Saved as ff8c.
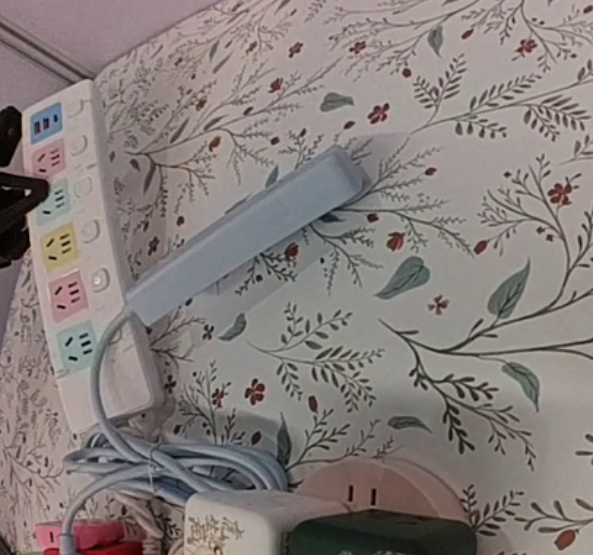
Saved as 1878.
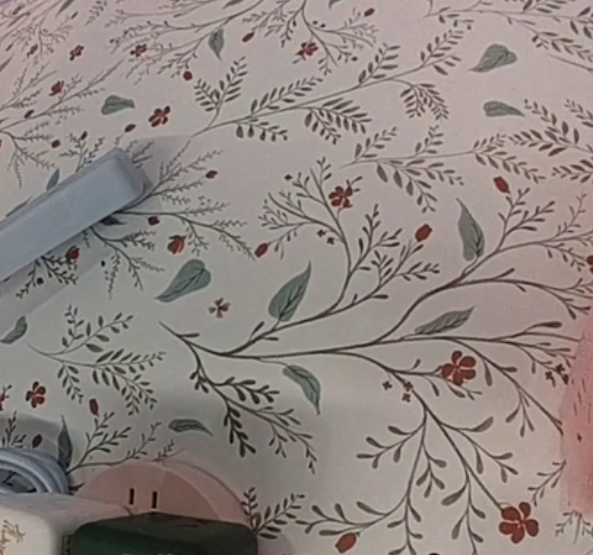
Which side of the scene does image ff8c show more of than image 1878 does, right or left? left
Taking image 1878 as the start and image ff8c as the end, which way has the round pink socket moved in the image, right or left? right
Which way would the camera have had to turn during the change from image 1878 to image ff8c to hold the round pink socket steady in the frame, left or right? right
